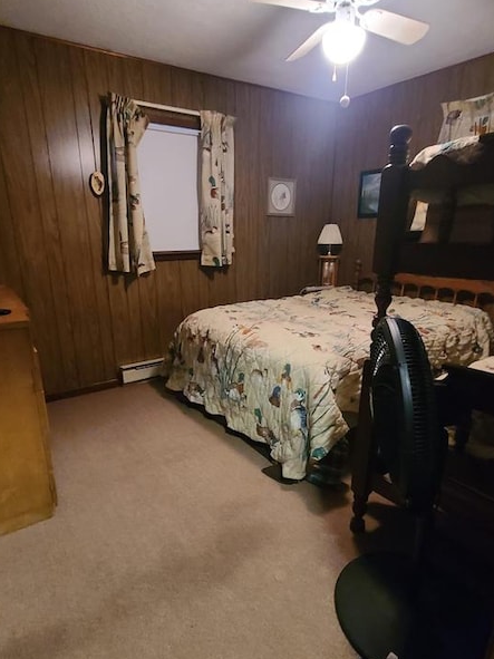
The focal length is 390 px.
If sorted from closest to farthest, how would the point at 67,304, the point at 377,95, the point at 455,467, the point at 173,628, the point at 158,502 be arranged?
1. the point at 173,628
2. the point at 455,467
3. the point at 158,502
4. the point at 67,304
5. the point at 377,95

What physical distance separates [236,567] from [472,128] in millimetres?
3598

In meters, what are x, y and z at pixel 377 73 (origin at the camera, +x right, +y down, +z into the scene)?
(1.12, -2.21, 3.50)

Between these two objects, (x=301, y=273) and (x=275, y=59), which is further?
(x=301, y=273)

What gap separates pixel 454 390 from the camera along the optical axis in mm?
1597

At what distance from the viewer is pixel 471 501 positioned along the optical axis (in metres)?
1.38

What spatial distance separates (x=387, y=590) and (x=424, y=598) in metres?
0.12

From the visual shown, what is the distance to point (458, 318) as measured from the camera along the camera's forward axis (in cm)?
284

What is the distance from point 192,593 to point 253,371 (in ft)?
3.84

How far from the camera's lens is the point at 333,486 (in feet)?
6.64

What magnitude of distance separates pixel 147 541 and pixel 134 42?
320 cm

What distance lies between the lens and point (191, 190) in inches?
137

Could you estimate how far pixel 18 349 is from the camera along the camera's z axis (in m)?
1.60

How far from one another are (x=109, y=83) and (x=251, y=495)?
3067mm

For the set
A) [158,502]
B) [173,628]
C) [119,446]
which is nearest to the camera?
[173,628]

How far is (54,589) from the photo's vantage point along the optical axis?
1420 millimetres

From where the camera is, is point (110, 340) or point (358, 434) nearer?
point (358, 434)

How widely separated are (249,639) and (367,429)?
88 cm

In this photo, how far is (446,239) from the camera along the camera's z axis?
1288mm

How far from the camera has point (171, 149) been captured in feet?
10.9

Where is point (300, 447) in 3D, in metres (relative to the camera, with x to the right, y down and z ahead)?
(0.27, 0.62, 2.00)

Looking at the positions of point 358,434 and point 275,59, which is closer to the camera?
point 358,434

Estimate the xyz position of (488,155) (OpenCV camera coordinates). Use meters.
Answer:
(0.66, -0.48, 1.12)
